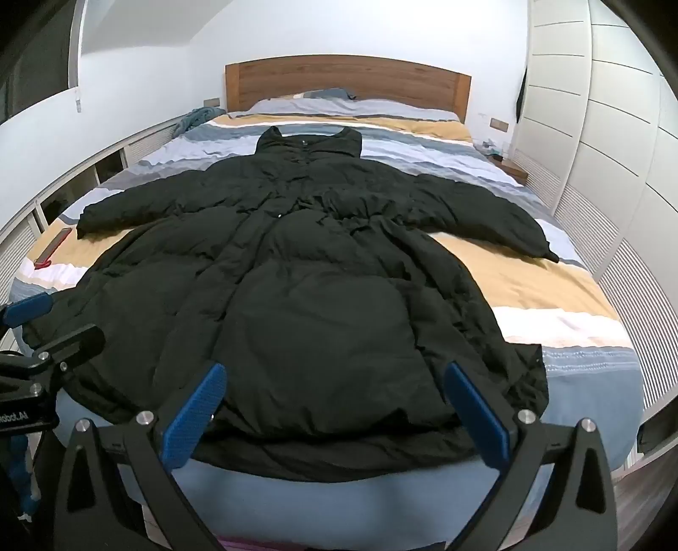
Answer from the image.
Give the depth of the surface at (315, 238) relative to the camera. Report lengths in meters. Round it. around 0.29 m
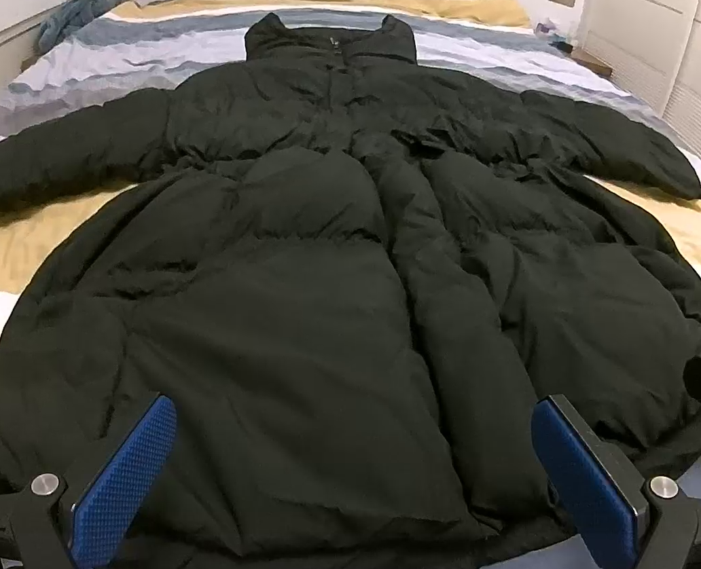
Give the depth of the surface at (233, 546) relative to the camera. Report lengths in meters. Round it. around 0.14 m
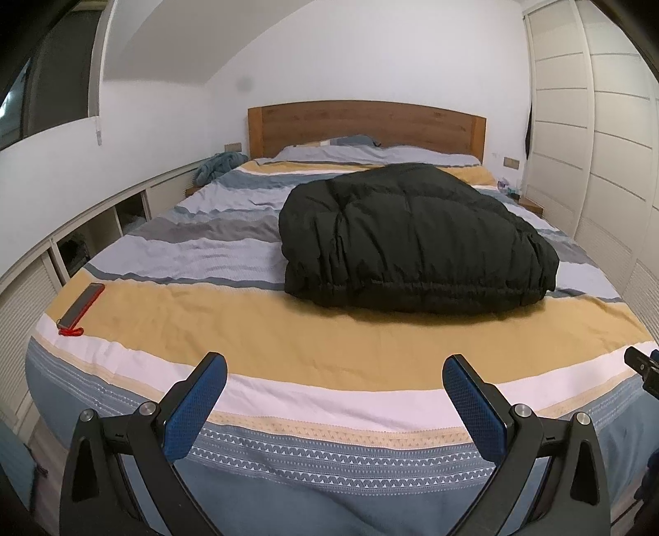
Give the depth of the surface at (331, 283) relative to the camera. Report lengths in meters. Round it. around 0.36 m
